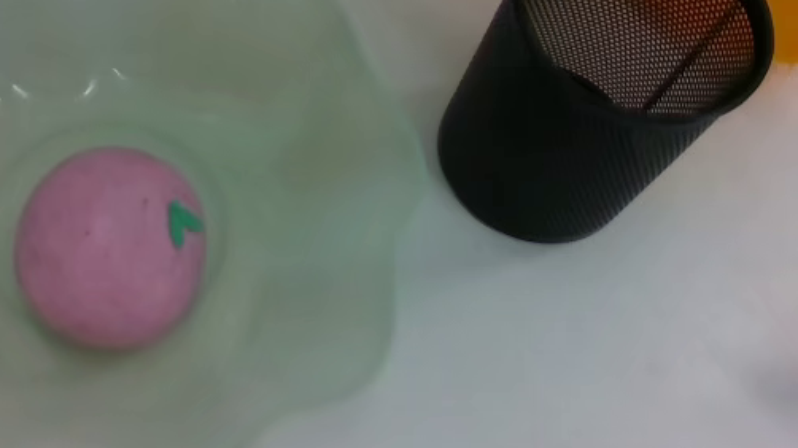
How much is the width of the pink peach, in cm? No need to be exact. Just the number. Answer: 6
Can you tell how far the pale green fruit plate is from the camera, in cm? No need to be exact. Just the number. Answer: 37
